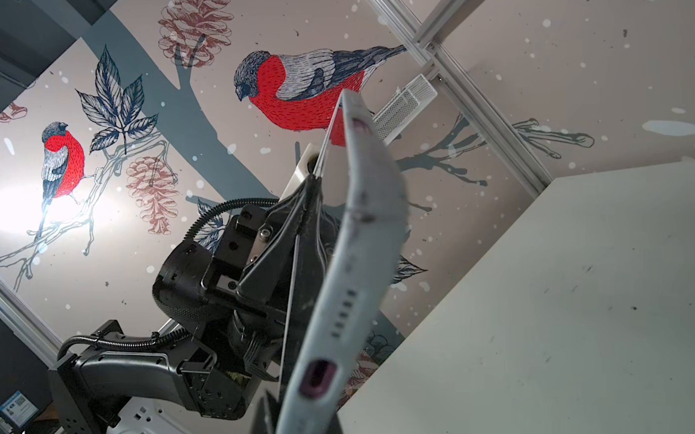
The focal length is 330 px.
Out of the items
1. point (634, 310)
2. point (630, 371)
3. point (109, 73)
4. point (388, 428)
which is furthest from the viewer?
point (109, 73)

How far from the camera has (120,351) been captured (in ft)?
1.153

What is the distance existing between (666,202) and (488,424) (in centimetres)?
38.8

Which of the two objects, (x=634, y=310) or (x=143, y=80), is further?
(x=143, y=80)

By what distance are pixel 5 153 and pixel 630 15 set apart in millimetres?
1117

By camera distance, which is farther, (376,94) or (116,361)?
(376,94)

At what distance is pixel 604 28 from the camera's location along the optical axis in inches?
21.87

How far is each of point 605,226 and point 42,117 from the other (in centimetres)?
107.8

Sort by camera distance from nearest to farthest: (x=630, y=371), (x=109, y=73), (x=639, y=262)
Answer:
(x=630, y=371)
(x=639, y=262)
(x=109, y=73)

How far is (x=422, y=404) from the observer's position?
56.0 centimetres

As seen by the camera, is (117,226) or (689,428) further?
(117,226)

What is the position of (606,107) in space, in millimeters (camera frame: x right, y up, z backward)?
(420, 171, -637)

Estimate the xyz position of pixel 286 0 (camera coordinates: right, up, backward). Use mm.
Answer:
(-142, 456, -747)

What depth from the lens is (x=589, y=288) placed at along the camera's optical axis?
0.522 meters

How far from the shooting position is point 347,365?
0.220 ft

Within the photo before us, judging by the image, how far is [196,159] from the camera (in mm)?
711

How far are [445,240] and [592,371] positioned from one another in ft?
1.387

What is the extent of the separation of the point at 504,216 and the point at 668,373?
50.6 cm

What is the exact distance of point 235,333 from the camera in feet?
0.881

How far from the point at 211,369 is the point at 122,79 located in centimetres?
67.7

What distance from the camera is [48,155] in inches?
25.01

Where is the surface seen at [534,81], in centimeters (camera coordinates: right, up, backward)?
(34.1, 23.8, -69.7)

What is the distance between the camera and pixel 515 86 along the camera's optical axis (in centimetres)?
73.6
